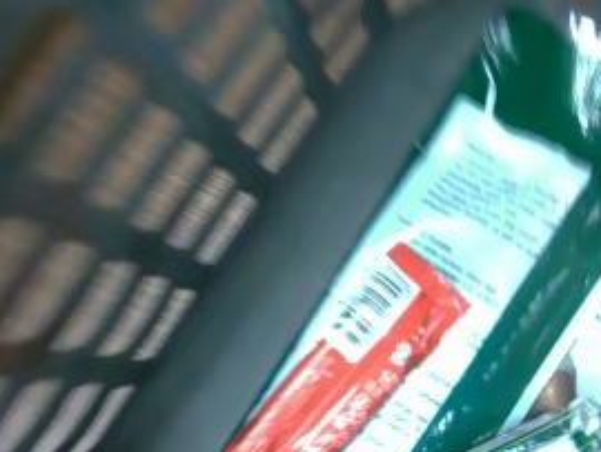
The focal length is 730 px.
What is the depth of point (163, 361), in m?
0.238
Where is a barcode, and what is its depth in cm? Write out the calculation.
Pixel: (372, 306)
Opposite edges: (334, 347), (399, 271)
Size in the image = √((399 − 334)² + (347 − 271)²) = 100 px
Real size ≈ 3.3 cm
Depth = focal length × real size ÷ size in the image = 730 × 3.3 ÷ 100 = 24.1 cm
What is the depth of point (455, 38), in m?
0.241
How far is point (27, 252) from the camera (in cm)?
15.1
